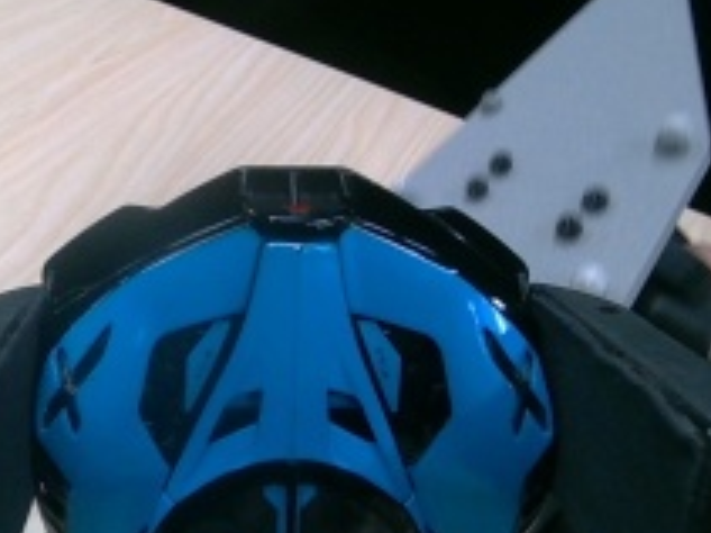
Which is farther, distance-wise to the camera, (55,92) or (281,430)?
(55,92)

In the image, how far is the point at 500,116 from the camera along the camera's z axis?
15.8cm

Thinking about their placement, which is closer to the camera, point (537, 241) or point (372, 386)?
point (372, 386)

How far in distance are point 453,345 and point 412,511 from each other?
1.9 centimetres

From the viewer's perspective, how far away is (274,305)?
0.081 meters

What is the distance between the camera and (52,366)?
80 millimetres

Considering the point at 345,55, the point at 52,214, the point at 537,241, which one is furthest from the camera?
the point at 345,55

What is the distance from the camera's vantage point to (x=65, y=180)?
357mm

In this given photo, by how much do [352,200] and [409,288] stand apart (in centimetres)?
1.2

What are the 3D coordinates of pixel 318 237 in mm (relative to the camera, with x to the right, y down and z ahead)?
(-4, -3, 82)

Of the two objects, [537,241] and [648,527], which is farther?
[537,241]

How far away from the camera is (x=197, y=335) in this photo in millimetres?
80

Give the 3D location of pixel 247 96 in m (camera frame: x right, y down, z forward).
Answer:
(-0.070, -0.109, 0.464)

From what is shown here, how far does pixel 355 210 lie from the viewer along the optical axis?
0.085m

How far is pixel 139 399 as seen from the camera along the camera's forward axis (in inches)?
3.14

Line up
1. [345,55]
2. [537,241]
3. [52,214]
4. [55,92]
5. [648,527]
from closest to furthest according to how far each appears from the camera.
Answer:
[648,527] < [537,241] < [52,214] < [55,92] < [345,55]

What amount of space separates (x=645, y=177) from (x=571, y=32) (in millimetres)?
41

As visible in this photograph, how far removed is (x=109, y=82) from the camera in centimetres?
43.5

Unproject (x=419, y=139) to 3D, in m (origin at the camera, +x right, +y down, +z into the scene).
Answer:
(0.037, -0.079, 0.477)

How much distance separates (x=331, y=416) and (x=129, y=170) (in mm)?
325

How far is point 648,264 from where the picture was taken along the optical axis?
0.439 feet

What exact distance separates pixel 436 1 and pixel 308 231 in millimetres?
793

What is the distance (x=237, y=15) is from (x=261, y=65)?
470 millimetres
